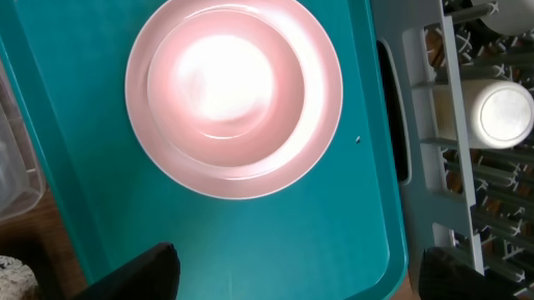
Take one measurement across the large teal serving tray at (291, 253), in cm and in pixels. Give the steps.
Physical span: about 31.4 cm
Opposite edges: (33, 140), (389, 140)
Span in the image = 389 - 33 = 356 px
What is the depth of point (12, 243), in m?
0.267
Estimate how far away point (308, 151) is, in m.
0.326
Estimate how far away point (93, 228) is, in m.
0.284
